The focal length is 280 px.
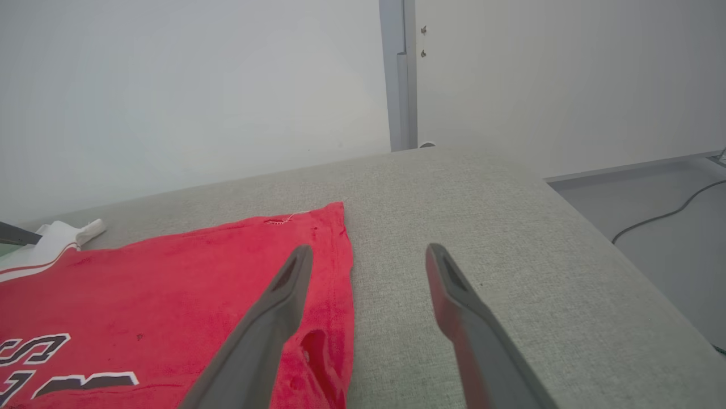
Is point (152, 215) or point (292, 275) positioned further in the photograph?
point (152, 215)

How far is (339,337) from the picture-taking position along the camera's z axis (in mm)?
178

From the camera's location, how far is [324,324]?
18.5 cm

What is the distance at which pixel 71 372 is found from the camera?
0.185 meters

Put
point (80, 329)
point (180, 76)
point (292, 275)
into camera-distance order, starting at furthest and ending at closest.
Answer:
point (180, 76) > point (80, 329) > point (292, 275)

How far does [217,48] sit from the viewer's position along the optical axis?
457mm

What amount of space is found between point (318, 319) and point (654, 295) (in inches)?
8.67

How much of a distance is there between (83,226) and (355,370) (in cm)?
36.2

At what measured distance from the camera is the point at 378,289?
0.683 feet

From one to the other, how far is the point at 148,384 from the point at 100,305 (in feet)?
0.362

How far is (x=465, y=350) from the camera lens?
0.067 m

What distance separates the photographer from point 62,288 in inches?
9.94

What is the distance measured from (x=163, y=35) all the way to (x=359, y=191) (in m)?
0.426

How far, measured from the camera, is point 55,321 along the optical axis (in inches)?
8.75

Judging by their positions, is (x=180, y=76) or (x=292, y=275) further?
(x=180, y=76)

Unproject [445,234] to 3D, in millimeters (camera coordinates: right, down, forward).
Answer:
(71, 28, 241)

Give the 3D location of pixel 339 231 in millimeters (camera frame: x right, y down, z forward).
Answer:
(-21, 26, 252)

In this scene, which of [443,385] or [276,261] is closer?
[443,385]

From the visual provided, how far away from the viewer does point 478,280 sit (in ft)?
0.658

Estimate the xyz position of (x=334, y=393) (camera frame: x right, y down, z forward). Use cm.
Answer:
(-1.6, 10.5, 15.1)

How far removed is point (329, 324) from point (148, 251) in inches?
8.43

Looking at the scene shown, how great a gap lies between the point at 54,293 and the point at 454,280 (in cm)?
36.7

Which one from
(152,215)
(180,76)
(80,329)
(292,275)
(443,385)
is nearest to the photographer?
(292,275)
